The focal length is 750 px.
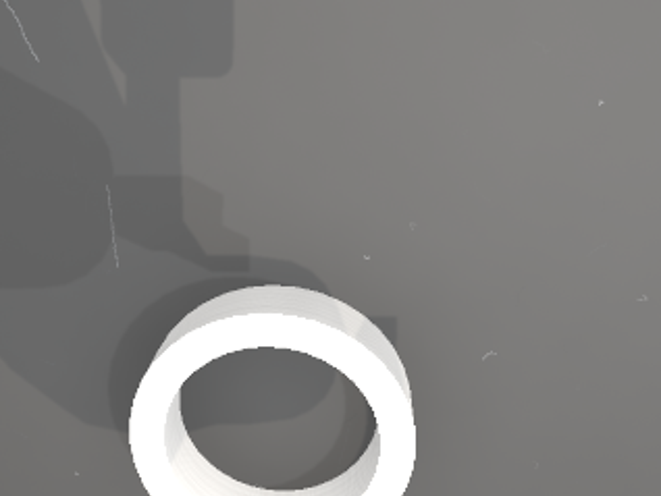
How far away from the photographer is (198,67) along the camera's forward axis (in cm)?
24.4

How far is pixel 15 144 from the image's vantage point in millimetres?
255

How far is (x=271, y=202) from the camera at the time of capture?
0.258 meters

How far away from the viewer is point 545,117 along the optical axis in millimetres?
245

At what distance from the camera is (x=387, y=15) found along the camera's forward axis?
23.6 centimetres

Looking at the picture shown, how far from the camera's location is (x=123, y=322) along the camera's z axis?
0.276 meters

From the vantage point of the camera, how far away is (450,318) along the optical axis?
0.888ft

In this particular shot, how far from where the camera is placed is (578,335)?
0.271 metres
